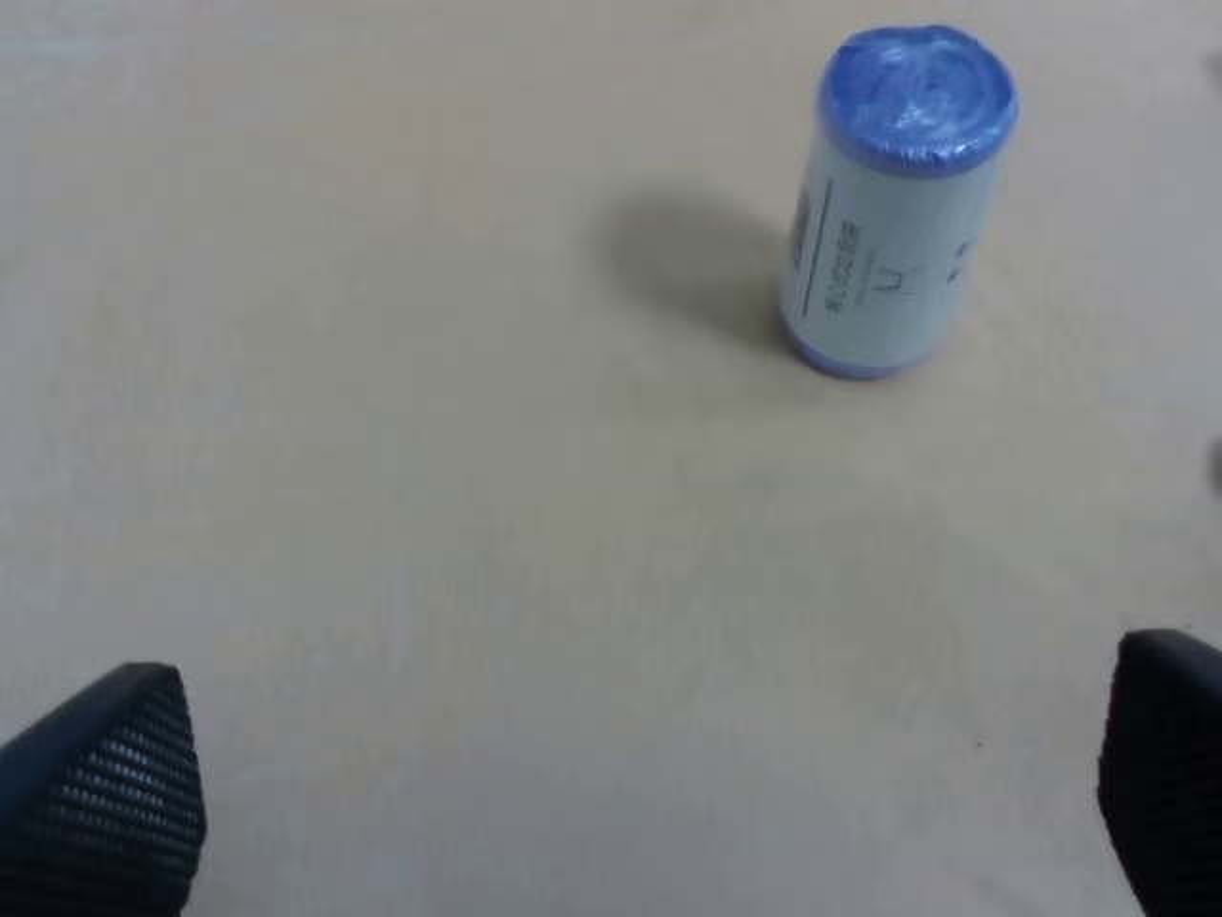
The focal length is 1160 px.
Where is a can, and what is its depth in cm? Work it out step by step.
Pixel: (898, 201)
Edge pixels: (806, 172), (977, 230)
Span in pixels = √((977 − 806)² + (230 − 172)²) = 181 px
True span ≈ 6.2 cm
Depth = focal length × true span ÷ span in pixels = 1160 × 6.2 ÷ 181 = 39.7 cm
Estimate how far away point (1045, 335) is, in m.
0.465
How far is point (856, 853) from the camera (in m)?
0.353
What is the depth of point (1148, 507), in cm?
42.3
